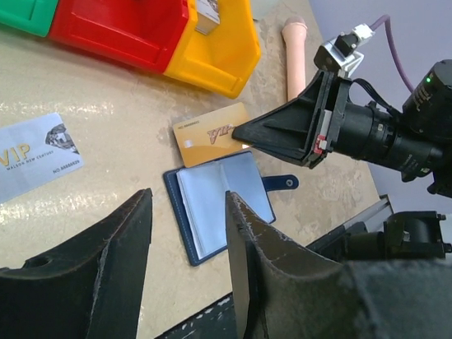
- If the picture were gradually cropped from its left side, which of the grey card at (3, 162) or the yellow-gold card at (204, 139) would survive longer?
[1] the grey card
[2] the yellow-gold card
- [2]
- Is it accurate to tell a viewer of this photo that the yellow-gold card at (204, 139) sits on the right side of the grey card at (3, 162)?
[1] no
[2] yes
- [2]
